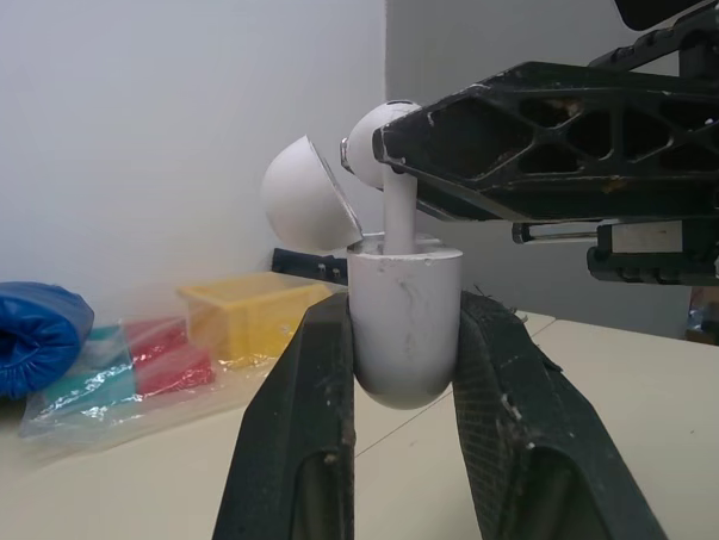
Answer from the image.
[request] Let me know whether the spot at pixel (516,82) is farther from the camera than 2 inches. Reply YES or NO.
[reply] YES
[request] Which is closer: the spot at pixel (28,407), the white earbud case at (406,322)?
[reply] the white earbud case at (406,322)
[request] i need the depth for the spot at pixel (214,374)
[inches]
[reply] roughly 18.6 inches
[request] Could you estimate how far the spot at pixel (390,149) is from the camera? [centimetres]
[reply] roughly 7.7 centimetres
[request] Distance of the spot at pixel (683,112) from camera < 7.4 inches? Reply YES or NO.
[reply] YES
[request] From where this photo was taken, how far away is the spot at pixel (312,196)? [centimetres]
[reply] roughly 8.2 centimetres
